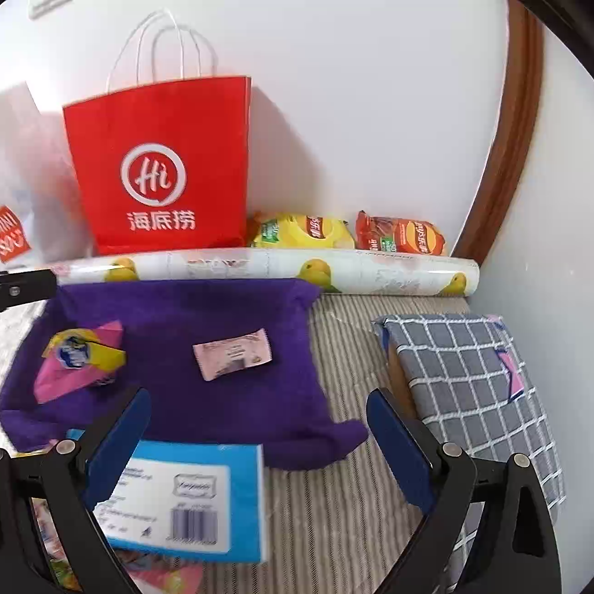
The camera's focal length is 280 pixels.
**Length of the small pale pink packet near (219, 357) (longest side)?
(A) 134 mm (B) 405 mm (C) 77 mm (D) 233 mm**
(C) 77 mm

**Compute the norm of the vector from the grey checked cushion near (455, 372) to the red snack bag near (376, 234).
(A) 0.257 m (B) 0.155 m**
(A) 0.257 m

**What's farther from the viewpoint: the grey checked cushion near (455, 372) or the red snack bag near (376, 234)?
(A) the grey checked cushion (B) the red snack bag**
(B) the red snack bag

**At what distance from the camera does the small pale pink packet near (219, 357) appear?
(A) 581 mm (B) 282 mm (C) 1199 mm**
(B) 282 mm

